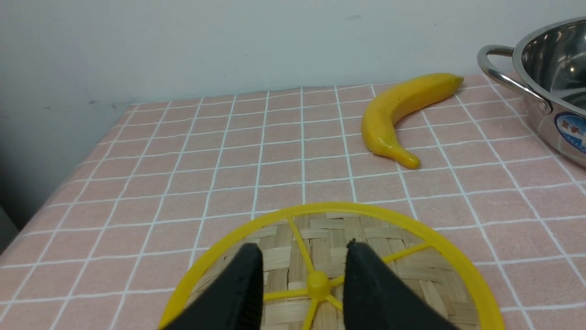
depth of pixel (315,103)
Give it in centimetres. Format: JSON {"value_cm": 53.6}
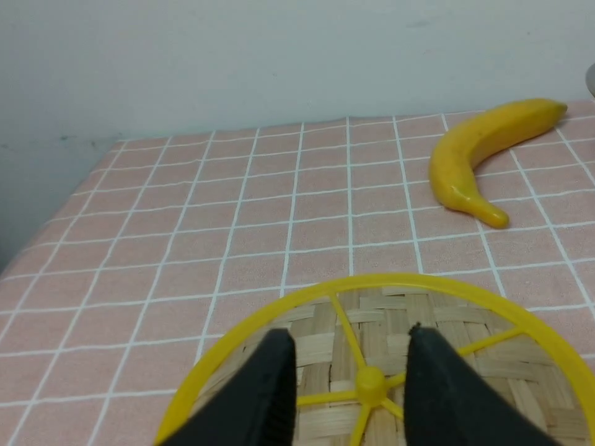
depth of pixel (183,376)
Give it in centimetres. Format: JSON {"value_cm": 32.5}
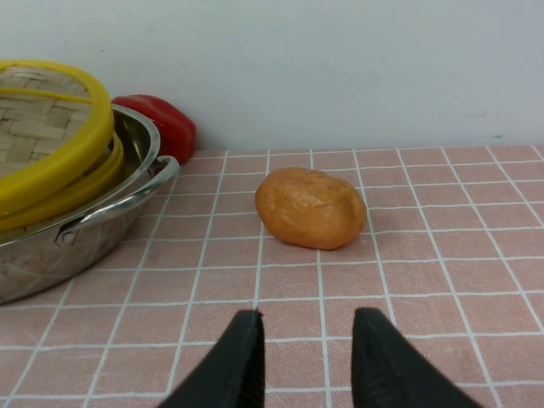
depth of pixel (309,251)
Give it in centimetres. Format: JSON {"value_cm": 38.5}
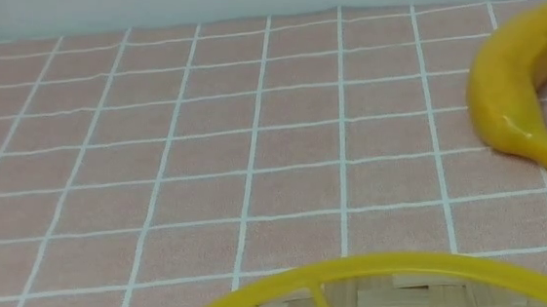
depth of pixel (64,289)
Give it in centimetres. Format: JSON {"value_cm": 38.3}
